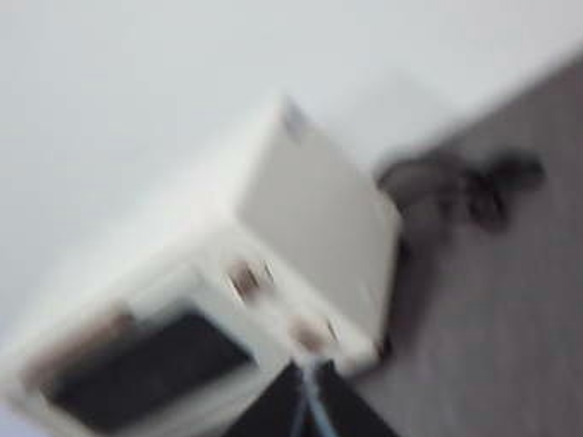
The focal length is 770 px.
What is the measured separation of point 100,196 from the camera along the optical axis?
1.064 metres

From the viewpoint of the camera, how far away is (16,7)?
0.920 m

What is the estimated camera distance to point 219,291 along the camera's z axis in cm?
60.5

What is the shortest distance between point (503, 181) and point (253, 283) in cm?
26.3

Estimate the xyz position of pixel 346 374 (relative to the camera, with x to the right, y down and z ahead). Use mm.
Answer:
(49, 139, 685)

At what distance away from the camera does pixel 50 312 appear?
2.355 ft

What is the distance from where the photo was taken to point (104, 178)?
104.5 centimetres

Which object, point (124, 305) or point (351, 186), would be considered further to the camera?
point (351, 186)

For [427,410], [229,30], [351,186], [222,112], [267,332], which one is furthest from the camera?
[222,112]

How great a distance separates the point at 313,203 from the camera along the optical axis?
0.652 metres

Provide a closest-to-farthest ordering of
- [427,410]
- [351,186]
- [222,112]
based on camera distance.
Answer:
[427,410]
[351,186]
[222,112]

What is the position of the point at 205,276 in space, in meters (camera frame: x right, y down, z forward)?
(-0.066, 0.045, 0.598)

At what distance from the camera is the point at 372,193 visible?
738mm

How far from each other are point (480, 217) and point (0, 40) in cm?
61.9

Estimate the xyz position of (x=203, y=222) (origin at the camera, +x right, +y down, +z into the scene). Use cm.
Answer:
(-6.5, 0.3, 57.3)

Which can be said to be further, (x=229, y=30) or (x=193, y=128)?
(x=193, y=128)

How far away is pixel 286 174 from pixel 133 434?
0.306m

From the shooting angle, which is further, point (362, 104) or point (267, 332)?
point (362, 104)

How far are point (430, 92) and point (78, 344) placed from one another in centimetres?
47.7

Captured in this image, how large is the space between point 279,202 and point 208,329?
0.399 ft

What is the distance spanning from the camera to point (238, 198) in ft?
1.893

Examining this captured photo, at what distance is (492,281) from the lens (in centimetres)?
62.8

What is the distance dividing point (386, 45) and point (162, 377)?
43.3 cm
